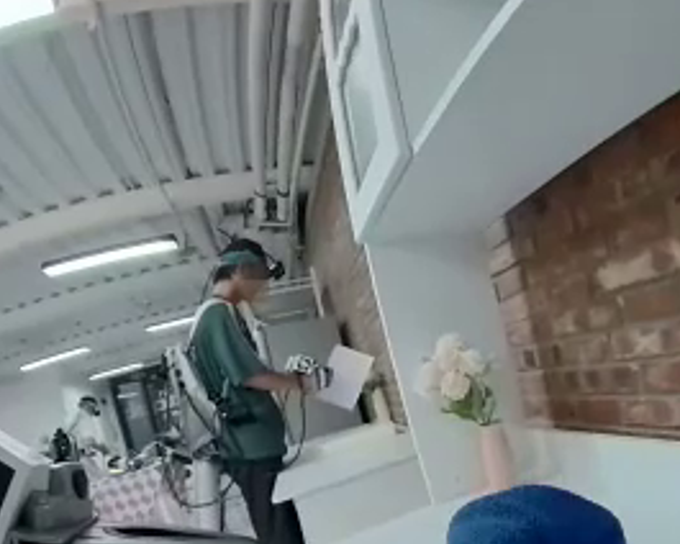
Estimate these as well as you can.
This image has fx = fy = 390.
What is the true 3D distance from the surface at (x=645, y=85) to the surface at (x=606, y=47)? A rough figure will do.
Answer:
~9 cm
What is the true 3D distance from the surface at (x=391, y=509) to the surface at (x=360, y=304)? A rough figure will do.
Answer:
~129 cm
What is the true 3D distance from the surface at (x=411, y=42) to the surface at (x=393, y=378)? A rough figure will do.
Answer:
~157 cm
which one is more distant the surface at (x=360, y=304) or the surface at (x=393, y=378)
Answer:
My answer is the surface at (x=360, y=304).
